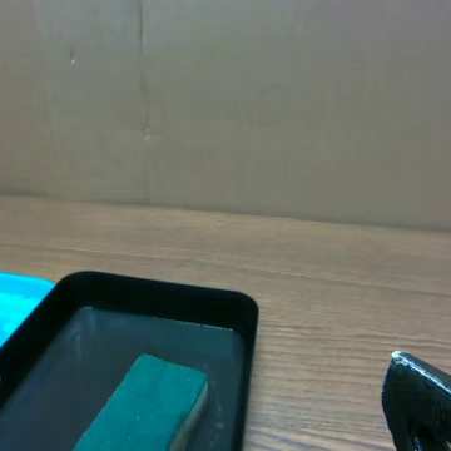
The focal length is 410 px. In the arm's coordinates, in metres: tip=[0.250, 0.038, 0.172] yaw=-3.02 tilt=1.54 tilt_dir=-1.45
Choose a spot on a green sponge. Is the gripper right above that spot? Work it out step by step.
Green sponge: at (147, 419)
Going straight down, the gripper lands: below the picture
Offset right in the picture ≈ -0.024 m
Offset up in the picture ≈ 0.109 m
Picture right, in the arm's axes = (cos(yaw), sin(yaw)) = (cos(-3.02), sin(-3.02)) = (-0.993, -0.121)
Picture up, in the arm's axes = (-sin(yaw), cos(yaw)) = (0.121, -0.993)
Move = offset right · picture right + offset up · picture up = -0.024 · (-0.993, -0.121) + 0.109 · (0.121, -0.993) = (0.037, -0.105) m
Target = tip + move = (0.250, 0.038) + (0.037, -0.105) = (0.287, -0.067) m
Distance to move = √(0.037² + (-0.105)²) = 0.111 m
Lined up (within 0.02 m)? 0.111 ≥ 0.02, so no
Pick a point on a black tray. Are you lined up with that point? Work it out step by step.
Black tray: at (108, 318)
Going straight down, the gripper lands: below the picture
Offset right in the picture ≈ -0.075 m
Offset up in the picture ≈ 0.243 m
Picture right, in the arm's axes = (cos(yaw), sin(yaw)) = (cos(-3.02), sin(-3.02)) = (-0.993, -0.121)
Picture up, in the arm's axes = (-sin(yaw), cos(yaw)) = (0.121, -0.993)
Move = offset right · picture right + offset up · picture up = -0.075 · (-0.993, -0.121) + 0.243 · (0.121, -0.993) = (0.104, -0.232) m
Target = tip + move = (0.250, 0.038) + (0.104, -0.232) = (0.354, -0.194) m
Distance to move = √(0.104² + (-0.232)²) = 0.254 m
Lined up (within 0.02 m)? 0.254 ≥ 0.02, so no
